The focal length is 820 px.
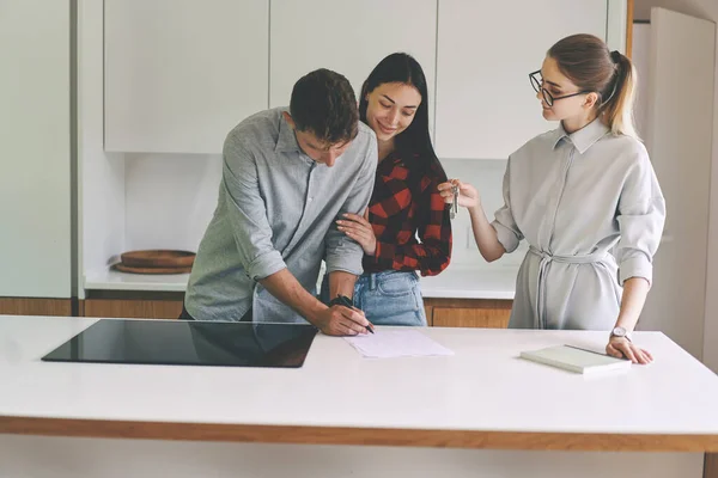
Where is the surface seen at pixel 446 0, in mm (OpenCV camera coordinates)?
(354, -960, 3289)

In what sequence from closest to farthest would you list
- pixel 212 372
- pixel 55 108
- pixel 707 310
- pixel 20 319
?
pixel 212 372 → pixel 20 319 → pixel 55 108 → pixel 707 310

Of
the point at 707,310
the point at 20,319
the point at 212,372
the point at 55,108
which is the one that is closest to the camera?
the point at 212,372

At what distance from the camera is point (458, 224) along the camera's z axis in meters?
3.83

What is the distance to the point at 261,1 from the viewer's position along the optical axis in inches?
130

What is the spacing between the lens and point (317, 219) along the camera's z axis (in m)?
2.13

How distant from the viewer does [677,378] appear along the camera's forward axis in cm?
168

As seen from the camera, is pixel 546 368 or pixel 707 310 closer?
pixel 546 368

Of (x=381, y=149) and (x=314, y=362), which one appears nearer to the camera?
(x=314, y=362)

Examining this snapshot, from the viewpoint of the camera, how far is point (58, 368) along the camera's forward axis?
1.65 metres

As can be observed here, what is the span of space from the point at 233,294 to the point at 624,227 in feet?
3.33

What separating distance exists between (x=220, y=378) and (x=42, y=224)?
189cm

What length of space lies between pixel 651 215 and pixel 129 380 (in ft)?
4.18

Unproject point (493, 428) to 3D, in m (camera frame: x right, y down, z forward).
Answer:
(0.22, 0.31, 1.35)

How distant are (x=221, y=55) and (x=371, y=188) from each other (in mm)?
1474

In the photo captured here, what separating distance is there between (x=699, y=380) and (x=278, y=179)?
3.45ft

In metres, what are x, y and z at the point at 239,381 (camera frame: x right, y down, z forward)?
(-0.23, 0.28, 1.58)

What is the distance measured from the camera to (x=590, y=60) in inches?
78.7

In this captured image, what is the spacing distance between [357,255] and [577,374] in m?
0.67

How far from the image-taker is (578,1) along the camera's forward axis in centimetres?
328

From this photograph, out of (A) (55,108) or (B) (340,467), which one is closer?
(B) (340,467)

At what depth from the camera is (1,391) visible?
4.89 feet

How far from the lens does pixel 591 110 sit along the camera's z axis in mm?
2090
